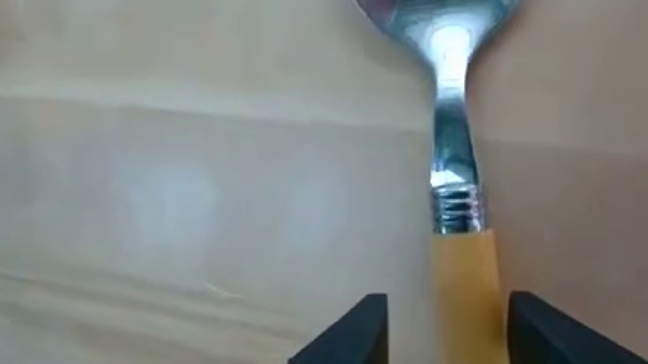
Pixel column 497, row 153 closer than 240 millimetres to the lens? Yes
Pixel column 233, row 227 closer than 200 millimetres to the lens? Yes
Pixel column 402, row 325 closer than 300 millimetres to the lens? Yes
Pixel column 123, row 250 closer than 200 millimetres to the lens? Yes
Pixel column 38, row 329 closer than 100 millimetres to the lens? No
